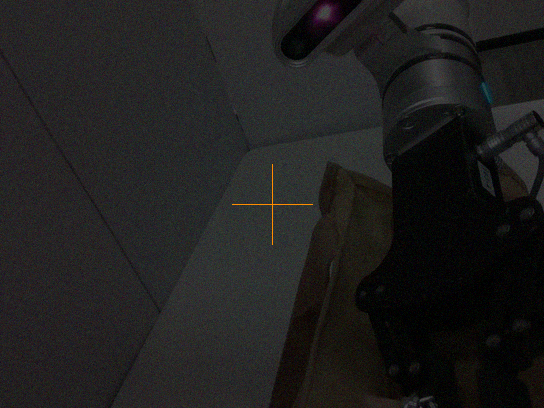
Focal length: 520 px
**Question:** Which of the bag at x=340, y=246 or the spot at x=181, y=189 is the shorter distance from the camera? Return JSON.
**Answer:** {"result": "bag at x=340, y=246"}

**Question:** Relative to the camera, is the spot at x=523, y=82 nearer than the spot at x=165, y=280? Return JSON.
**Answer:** {"result": false}

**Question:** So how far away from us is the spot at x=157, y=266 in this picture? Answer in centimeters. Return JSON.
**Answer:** {"result_cm": 64.9}

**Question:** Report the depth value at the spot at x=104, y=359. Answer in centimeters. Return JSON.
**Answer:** {"result_cm": 54.6}

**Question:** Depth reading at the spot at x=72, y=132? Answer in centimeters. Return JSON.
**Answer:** {"result_cm": 53.3}

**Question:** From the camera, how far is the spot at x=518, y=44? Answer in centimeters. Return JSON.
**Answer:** {"result_cm": 267.0}

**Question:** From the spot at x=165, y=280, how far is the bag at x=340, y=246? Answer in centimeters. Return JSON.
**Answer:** {"result_cm": 40.0}

